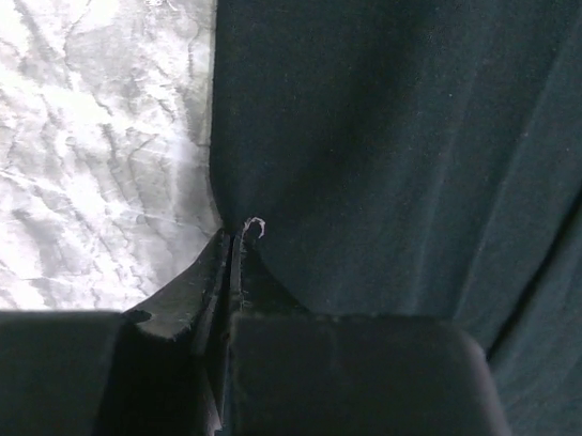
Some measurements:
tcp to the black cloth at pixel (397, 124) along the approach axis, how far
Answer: 2.0 cm
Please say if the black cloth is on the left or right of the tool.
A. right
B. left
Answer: A
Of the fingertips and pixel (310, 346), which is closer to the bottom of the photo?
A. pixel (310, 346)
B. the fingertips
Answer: A
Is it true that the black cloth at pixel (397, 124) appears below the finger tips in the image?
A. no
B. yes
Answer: A
